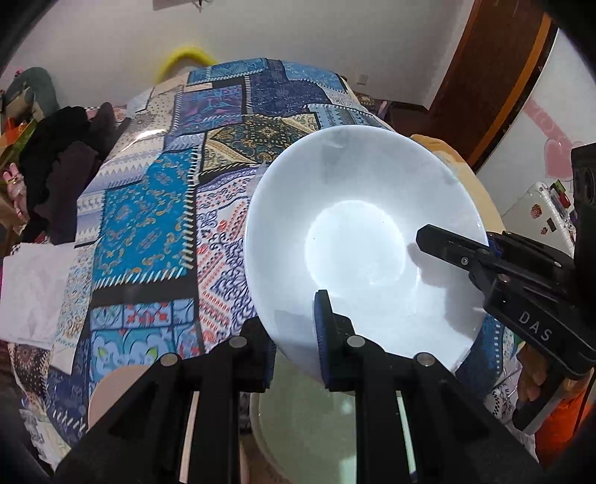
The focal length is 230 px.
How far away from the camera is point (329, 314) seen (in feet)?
0.31

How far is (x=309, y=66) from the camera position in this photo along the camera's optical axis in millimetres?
606

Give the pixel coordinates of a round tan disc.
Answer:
(108,395)

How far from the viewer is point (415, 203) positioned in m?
0.14

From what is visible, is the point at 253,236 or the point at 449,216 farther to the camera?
the point at 449,216

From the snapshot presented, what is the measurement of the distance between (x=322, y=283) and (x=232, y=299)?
0.420ft

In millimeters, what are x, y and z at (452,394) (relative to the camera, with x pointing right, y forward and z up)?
(47, 46, -47)

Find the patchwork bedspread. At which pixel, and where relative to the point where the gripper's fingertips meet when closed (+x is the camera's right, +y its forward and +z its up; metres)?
[149, 223], offset (-0.209, 0.142, 0.058)

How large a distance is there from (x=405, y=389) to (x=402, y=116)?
2.25 meters

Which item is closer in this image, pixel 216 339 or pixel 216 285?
pixel 216 339

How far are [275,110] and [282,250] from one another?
1.523 feet

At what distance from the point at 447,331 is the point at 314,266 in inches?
3.71

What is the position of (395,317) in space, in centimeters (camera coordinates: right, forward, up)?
(6.1, 13.0, -4.8)

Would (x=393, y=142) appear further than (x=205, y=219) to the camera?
No

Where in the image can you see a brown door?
(484,86)

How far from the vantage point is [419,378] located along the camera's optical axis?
55 millimetres

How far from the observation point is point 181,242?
0.26 metres

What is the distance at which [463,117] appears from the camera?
4.558 ft

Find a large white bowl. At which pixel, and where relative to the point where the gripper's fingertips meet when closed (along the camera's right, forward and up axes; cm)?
(358, 246), offset (3.9, 1.3, 3.1)

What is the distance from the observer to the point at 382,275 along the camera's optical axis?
0.14 m

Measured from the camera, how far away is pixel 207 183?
12.41 inches
